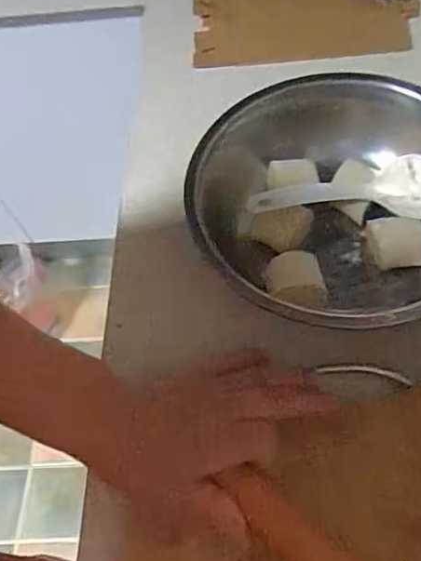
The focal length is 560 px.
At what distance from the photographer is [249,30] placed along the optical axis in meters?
0.745

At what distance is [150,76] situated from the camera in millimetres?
981

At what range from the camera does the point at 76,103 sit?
1050mm

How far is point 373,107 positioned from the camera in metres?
0.510

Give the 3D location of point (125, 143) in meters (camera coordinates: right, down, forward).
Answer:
(-0.177, -0.287, 1.156)

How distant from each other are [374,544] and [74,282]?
1297 mm

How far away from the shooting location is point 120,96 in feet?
3.394

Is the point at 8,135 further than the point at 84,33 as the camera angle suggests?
Yes

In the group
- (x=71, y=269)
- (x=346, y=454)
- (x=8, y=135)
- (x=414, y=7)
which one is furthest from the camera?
(x=71, y=269)

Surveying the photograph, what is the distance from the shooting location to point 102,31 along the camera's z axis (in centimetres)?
87.4

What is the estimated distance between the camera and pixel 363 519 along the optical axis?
1.229 feet

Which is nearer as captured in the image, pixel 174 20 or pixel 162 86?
pixel 174 20

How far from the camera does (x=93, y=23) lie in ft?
2.812

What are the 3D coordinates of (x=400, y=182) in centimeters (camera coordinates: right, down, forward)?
(17.9, -9.3, 51.1)

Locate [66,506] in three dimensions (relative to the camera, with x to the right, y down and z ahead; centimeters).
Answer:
(-31.1, 48.9, 124.9)

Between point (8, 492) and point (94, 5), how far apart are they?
3.292 ft

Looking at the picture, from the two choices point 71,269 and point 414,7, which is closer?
point 414,7

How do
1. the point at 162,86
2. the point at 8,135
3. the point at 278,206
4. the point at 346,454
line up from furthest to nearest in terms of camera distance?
the point at 8,135 → the point at 162,86 → the point at 278,206 → the point at 346,454

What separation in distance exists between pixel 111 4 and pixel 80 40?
0.107 meters

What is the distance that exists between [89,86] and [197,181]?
0.632 m

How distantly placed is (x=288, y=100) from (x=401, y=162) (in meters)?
0.123

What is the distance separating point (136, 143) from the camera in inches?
45.58

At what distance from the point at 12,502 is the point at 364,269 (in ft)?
3.499
